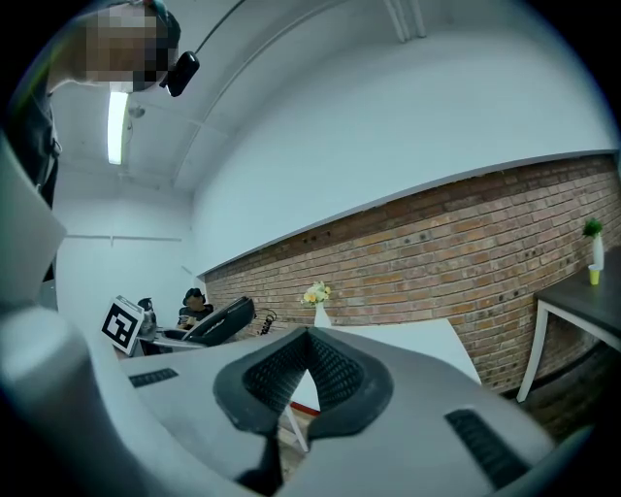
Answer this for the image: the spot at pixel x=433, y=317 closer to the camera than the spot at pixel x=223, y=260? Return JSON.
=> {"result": true}
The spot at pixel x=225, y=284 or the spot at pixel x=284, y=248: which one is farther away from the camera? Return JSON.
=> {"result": "spot at pixel x=225, y=284"}
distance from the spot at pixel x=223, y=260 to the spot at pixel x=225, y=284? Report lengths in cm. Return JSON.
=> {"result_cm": 46.0}
